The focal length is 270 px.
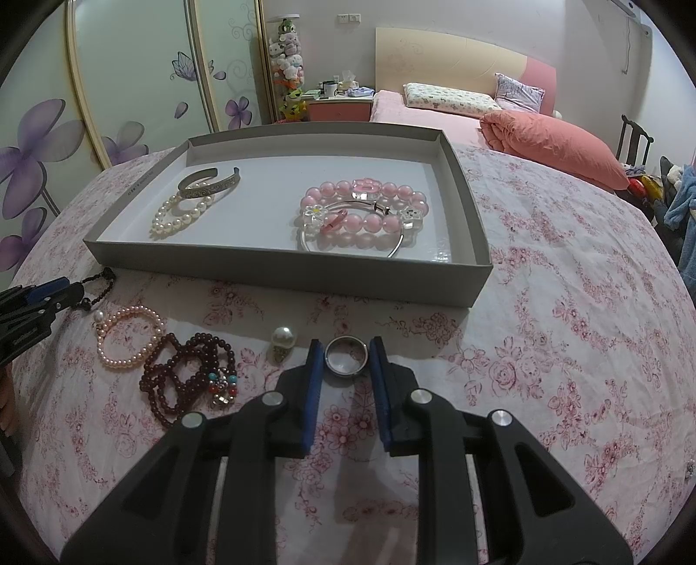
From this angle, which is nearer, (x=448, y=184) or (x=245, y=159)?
(x=448, y=184)

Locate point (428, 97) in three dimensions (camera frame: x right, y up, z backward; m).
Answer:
(0.504, 1.152, -1.307)

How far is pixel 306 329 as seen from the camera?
13.8 centimetres

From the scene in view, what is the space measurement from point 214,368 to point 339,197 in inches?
5.83

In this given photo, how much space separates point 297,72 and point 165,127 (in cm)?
112.2

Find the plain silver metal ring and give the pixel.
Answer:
(347, 356)

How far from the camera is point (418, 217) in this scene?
6.78 inches

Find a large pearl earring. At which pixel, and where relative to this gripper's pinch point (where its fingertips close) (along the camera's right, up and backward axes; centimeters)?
(282, 341), offset (-3.3, 0.8, 0.3)

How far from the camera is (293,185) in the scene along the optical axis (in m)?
0.227

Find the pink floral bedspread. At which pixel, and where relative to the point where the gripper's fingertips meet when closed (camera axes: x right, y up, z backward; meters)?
[565, 304], offset (0.149, 0.022, -0.009)

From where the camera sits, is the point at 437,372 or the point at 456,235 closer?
the point at 437,372

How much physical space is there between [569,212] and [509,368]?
8.60 inches

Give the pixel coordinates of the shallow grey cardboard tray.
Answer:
(278, 278)

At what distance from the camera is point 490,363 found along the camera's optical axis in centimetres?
12.0

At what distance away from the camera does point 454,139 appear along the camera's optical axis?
3.434 ft

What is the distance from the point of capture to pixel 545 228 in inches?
7.34

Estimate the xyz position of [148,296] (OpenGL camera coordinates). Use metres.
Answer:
(-0.143, -0.009, -0.155)

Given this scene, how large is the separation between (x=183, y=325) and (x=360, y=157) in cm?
22.8

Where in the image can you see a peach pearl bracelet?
(130, 337)

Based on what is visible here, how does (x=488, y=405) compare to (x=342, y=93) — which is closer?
(x=488, y=405)

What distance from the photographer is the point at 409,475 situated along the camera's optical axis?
0.294ft

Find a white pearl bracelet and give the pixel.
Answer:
[178,217]

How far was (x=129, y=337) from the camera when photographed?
0.439ft
